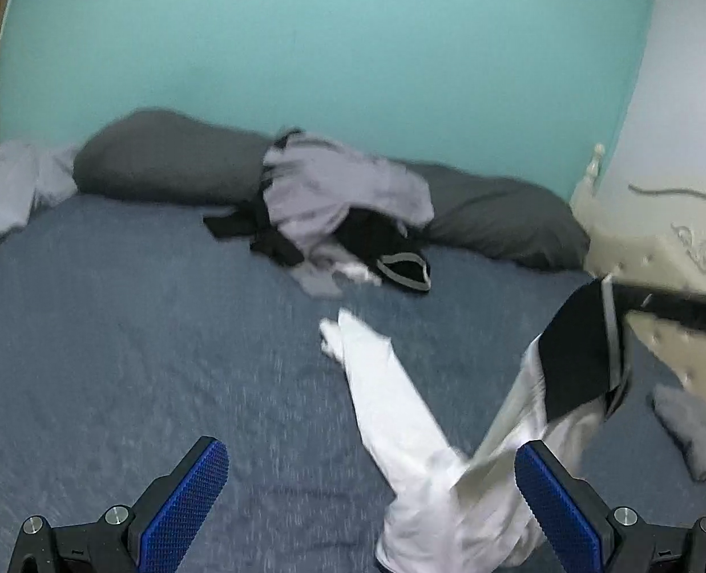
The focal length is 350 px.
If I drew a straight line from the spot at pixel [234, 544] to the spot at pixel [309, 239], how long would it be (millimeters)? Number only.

605

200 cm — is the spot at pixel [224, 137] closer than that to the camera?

yes

